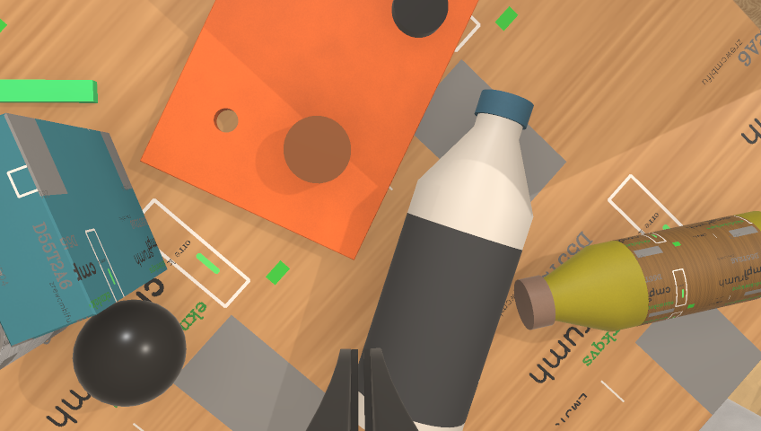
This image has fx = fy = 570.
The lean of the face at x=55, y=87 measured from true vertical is 90 deg.
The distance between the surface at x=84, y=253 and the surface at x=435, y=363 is 171 millimetres.
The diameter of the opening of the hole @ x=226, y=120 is 14 millimetres.
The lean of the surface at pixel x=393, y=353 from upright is 48 deg.
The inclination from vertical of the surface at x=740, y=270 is 89 deg.
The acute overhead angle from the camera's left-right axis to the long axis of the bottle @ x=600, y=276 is 11 deg.
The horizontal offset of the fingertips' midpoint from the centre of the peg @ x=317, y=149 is 49 millimetres.
